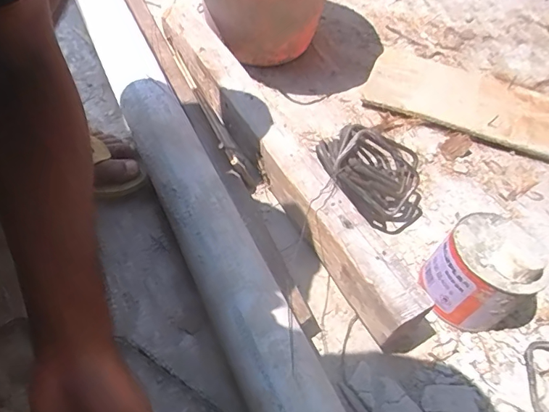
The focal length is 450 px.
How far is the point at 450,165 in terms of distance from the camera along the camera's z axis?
667mm

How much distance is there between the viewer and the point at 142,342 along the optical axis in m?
0.46

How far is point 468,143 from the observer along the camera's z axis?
686mm

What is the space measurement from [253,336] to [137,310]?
0.524 feet

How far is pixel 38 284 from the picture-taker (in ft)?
1.06

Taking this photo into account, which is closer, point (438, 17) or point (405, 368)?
point (405, 368)

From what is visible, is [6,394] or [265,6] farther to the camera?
[265,6]

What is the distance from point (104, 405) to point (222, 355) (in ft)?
0.53

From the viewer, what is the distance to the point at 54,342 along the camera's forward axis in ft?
1.04

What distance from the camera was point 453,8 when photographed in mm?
911

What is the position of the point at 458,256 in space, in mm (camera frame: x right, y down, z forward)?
(184, 51, 465)

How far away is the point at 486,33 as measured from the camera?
0.90m

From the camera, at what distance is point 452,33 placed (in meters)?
0.85

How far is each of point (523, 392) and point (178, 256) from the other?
0.38 metres

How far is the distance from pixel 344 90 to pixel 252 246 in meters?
0.39

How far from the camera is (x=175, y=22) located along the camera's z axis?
67.8 centimetres

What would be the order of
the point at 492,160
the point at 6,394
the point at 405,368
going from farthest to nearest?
the point at 492,160 → the point at 405,368 → the point at 6,394

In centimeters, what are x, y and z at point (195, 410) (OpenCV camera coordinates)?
(-7.8, 20.0, 43.2)

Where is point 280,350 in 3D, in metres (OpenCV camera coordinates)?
(0.005, 0.125, 0.386)

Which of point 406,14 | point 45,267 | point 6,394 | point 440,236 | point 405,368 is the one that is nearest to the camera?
point 45,267

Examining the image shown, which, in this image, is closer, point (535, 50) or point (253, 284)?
point (253, 284)

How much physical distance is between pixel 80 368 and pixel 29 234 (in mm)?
108

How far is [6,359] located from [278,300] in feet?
0.93
